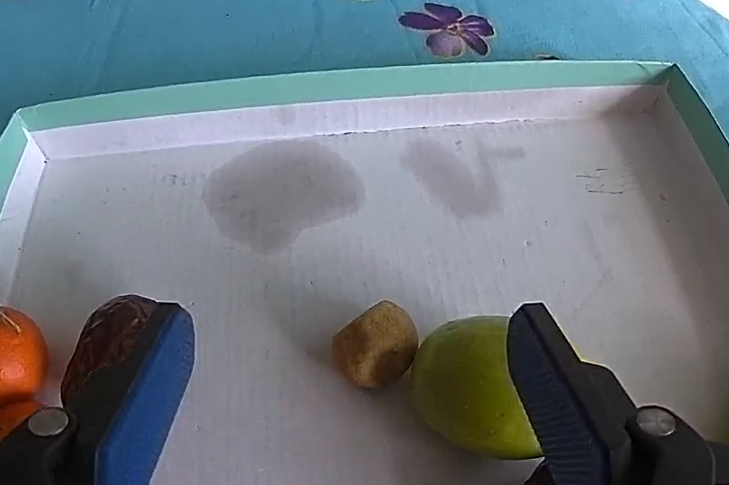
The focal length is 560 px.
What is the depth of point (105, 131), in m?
0.215
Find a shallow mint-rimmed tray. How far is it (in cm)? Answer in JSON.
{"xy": [349, 88], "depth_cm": 21.4}
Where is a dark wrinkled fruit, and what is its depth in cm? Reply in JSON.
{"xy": [104, 343], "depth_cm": 14.2}
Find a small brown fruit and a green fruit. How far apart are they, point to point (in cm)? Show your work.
Small brown fruit: at (371, 356), depth: about 15.1 cm
Green fruit: at (466, 397), depth: about 13.5 cm
Gap in the image plane: about 2.5 cm
Depth gap = 15.1 - 13.5 = 1.6 cm
Total distance = sqrt(gap in the image plane^2 + depth gap^2) = sqrt(2.5^2 + 1.6^2) = 3.0 cm
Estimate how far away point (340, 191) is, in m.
0.209
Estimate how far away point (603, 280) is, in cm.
18.1
